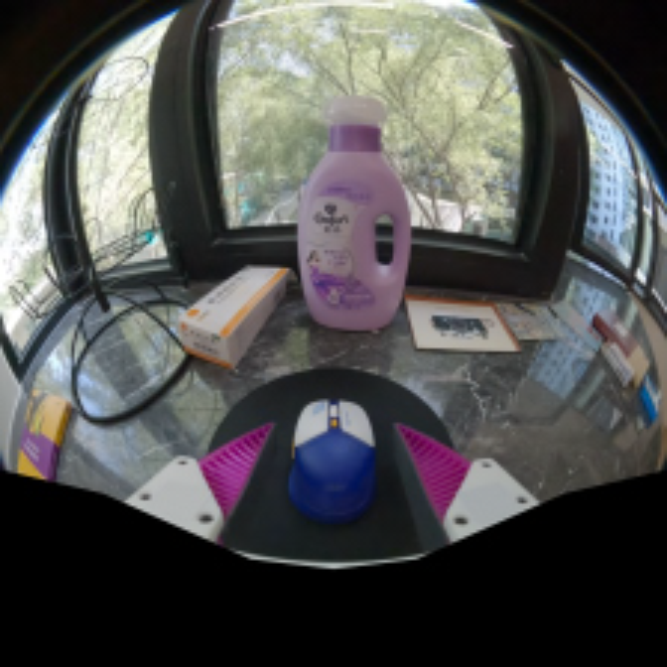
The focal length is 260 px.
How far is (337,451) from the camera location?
0.159m

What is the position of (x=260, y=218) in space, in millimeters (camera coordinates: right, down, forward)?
(-128, -198, 411)

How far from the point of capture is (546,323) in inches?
13.44

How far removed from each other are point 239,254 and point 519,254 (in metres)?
0.481

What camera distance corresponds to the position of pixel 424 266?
38.3cm

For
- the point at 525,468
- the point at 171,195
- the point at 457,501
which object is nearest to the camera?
the point at 457,501

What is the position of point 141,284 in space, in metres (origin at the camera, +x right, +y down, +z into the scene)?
(-0.418, -0.105, 0.443)

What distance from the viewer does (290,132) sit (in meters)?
0.312

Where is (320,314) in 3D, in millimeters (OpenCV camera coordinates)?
(-17, -23, 326)

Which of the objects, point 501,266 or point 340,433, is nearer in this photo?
point 340,433

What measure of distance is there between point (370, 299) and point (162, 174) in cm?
38.3

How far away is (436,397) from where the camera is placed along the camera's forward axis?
9.68 inches

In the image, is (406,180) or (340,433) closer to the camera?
(340,433)

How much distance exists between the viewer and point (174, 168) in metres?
0.281

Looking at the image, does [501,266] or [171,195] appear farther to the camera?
[501,266]

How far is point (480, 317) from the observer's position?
1.141 feet

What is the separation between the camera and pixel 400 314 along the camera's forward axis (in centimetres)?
35.9

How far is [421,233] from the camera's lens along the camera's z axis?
0.378 meters

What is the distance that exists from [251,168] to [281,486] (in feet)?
1.449

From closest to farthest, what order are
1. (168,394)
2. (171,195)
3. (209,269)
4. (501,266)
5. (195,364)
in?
(168,394) → (195,364) → (171,195) → (501,266) → (209,269)

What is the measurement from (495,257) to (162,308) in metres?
0.573

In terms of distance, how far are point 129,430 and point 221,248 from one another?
1.015ft

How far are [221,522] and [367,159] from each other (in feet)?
0.924
